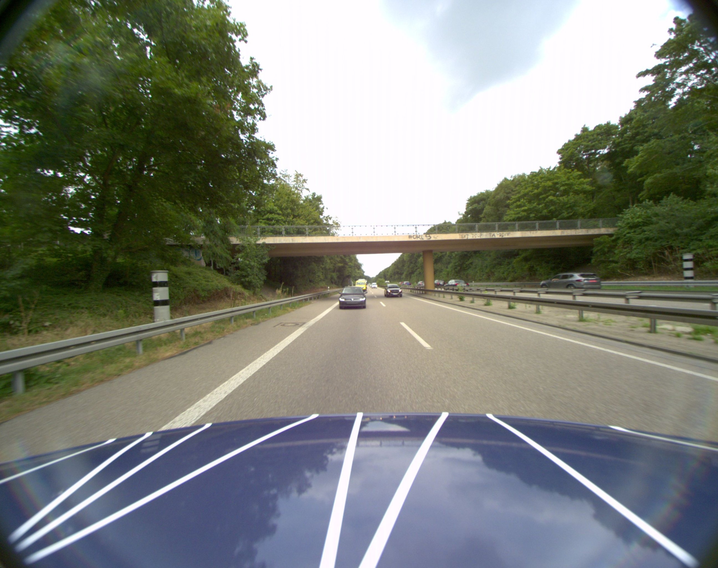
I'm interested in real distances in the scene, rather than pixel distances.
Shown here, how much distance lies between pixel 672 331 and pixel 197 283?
1874cm

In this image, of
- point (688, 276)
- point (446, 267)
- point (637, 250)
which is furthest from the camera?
point (446, 267)

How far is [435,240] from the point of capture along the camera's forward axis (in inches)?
1026

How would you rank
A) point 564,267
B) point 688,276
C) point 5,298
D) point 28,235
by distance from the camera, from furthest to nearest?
point 564,267 → point 688,276 → point 28,235 → point 5,298

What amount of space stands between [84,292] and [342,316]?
33.1 feet

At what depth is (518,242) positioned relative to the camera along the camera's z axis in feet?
89.5

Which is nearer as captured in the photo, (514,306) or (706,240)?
(514,306)

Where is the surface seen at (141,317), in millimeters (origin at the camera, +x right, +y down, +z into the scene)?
(-8477, 1168, 9751)

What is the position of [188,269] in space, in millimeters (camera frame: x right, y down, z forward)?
(-9879, -1019, 14502)

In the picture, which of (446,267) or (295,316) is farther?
(446,267)

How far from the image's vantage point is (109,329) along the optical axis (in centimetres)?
768

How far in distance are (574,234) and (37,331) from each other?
3748 centimetres

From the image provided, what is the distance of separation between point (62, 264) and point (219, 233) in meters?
8.06

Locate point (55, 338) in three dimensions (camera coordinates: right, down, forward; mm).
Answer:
(-8475, 1433, 7017)

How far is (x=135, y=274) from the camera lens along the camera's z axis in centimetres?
1033

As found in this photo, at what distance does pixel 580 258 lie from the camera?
31819 mm

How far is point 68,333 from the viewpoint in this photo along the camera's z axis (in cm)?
747

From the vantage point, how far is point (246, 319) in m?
11.4

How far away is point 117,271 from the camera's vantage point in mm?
10941

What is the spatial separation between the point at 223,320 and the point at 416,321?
7072mm

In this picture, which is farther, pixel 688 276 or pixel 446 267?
pixel 446 267

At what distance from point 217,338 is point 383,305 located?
33.1ft

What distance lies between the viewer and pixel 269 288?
91.7 ft
